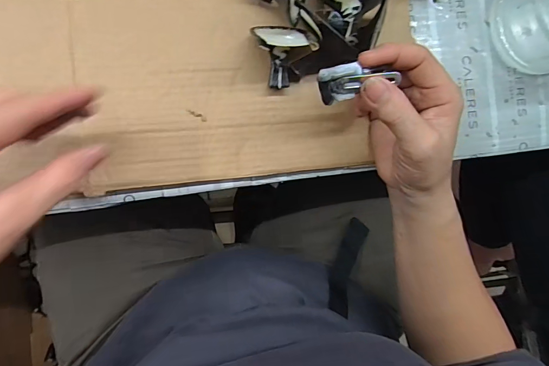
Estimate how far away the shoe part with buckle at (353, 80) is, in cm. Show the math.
Edges: (320, 96), (400, 73)
Real size: about 5.8 cm
Size in the image = sqrt((400 - 320)^2 + (96 - 73)^2) = 83 px
Focal length: about 370 px
Distance from the camera = focal length * real size / size in the image = 370 * 5.8 / 83 = 25.9 cm
